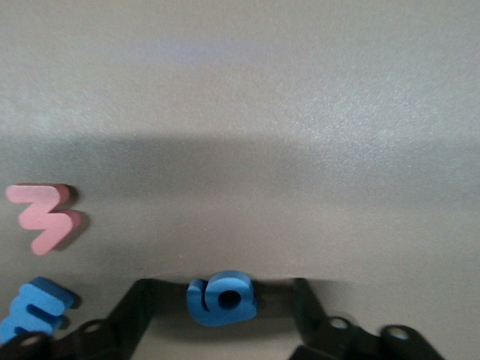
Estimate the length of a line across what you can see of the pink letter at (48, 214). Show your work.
Physical size ≈ 3.0 cm
Endpoints: (34, 184), (61, 242)
Size in pixels = √((61 − 34)² + (242 − 184)²) = 64 px
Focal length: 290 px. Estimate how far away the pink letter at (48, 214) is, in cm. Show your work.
Distance from the camera = focal length × physical size ÷ size in pixels = 290 × 3.0 ÷ 64 = 13.6 cm
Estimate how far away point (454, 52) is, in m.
0.132
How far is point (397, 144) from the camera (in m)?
0.137
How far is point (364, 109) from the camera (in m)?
0.136
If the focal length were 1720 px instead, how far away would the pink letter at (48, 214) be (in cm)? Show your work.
Distance from the camera = focal length × physical size ÷ size in pixels = 1720 × 3.0 ÷ 64 = 80.6 cm
